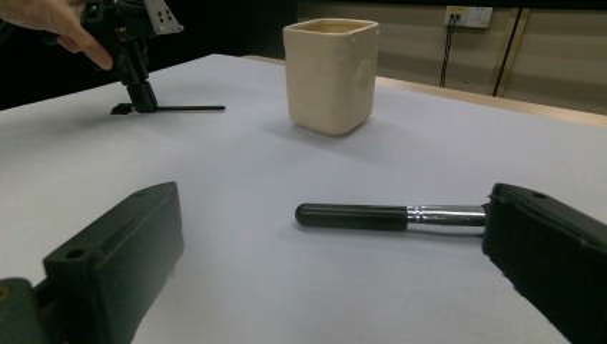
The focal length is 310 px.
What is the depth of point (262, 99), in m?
0.453
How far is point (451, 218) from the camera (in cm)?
21.0
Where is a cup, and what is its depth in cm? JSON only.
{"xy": [331, 76], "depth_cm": 30.2}
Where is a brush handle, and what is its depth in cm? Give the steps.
Pixel: (351, 217)
Endpoints: (389, 230), (390, 205)
Size in pixels = sqrt((390 - 389)^2 + (230 - 205)^2) = 25 px
Physical size: about 1.7 cm
Depth = focal length * physical size / size in pixels = 310 * 1.7 / 25 = 21.1 cm
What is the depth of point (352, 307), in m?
0.176
